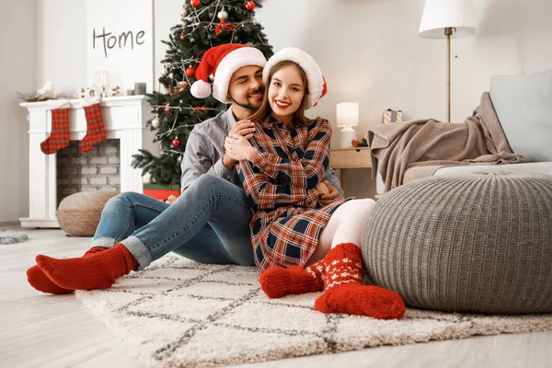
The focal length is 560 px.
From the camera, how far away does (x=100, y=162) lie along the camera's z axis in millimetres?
5328

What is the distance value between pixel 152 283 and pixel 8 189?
4184 mm

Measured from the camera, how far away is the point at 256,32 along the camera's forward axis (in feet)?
13.5

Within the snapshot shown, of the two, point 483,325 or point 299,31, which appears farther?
point 299,31

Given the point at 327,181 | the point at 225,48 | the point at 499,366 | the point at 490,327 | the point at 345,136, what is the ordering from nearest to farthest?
the point at 499,366 → the point at 490,327 → the point at 327,181 → the point at 225,48 → the point at 345,136

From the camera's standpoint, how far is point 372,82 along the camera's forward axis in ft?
15.0

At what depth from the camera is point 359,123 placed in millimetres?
4605

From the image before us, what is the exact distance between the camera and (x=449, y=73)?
402cm

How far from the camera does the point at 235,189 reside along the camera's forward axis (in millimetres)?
1854

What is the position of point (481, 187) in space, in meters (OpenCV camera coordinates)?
(0.49, 0.01, 1.35)

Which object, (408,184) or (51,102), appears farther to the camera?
(51,102)

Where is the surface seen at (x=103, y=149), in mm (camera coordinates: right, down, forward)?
(-1636, -327, 5309)

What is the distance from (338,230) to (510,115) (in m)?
1.94

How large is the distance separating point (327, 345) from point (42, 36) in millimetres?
5621

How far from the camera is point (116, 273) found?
5.45 ft

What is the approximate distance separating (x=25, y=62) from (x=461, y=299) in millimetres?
5482

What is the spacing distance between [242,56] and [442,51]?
252 centimetres

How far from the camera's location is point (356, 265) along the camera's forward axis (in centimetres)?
150

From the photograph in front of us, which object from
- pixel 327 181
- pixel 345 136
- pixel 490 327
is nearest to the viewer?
pixel 490 327

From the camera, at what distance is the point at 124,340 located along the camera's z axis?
1169 mm

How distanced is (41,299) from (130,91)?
3.56 metres

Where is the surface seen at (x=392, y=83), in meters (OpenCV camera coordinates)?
(0.93, -0.81, 4.49)
